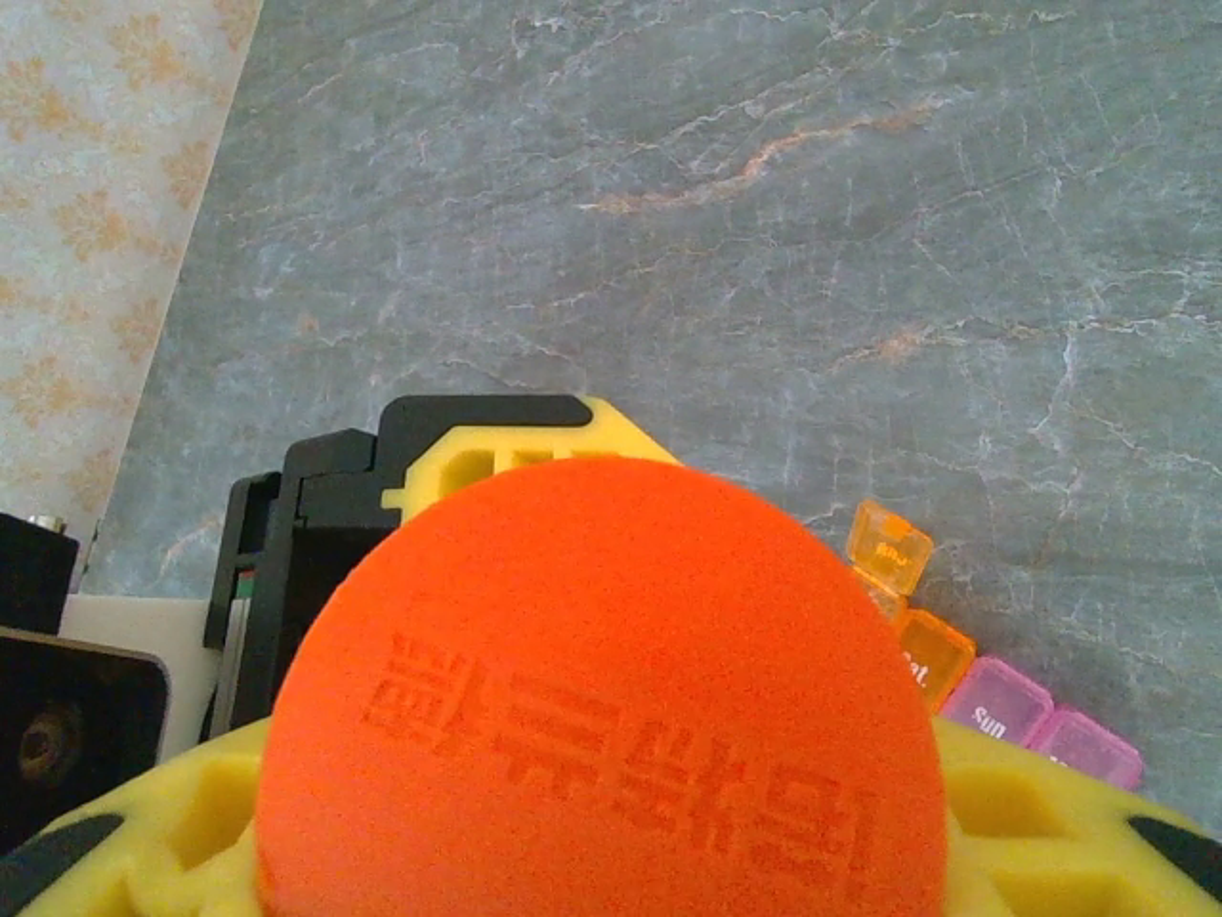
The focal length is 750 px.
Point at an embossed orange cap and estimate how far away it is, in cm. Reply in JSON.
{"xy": [600, 688], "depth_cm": 5.5}
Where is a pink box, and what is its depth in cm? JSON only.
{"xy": [999, 702], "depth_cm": 25.9}
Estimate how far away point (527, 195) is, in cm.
41.8
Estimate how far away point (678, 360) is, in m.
0.361
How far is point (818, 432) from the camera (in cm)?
32.4
